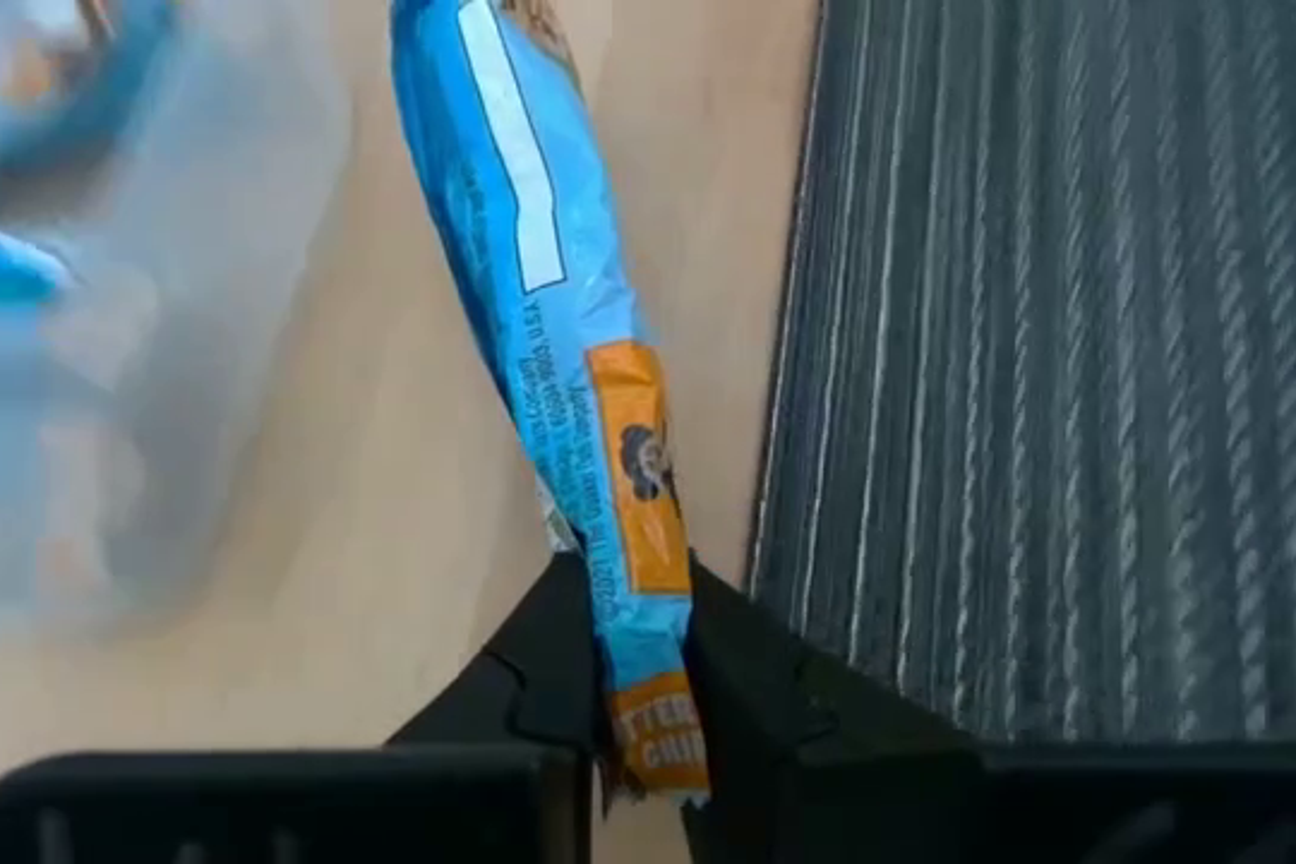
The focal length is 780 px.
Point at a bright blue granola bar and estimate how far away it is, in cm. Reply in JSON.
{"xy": [548, 315], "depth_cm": 9.1}
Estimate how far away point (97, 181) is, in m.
0.158
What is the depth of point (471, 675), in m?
0.071
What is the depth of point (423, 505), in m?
0.128
